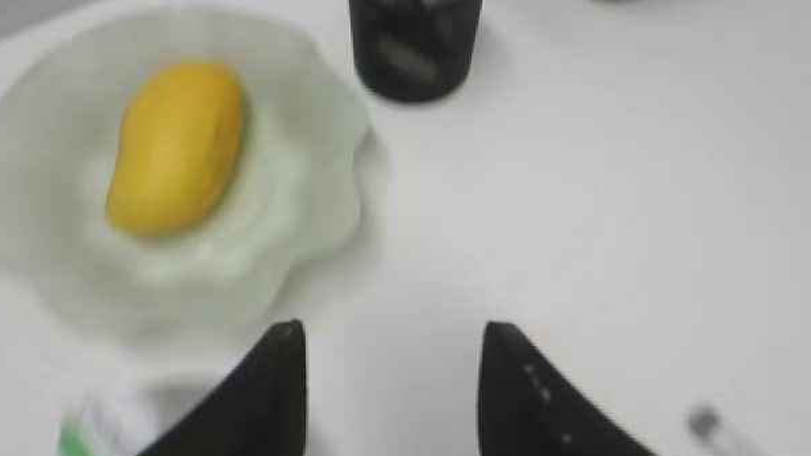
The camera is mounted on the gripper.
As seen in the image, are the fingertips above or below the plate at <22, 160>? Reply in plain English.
The fingertips appear below the plate at <22, 160> in the image.
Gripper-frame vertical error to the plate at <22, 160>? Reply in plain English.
In gripper coordinates, the vertical correction needed to align with the plate at <22, 160> is 4.1 cm down.
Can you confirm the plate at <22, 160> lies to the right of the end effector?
no
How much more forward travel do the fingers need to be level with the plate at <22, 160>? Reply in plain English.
Counting only the direction the gripper points, the plate at <22, 160> is ahead of the jaw tips by 25.1 cm.
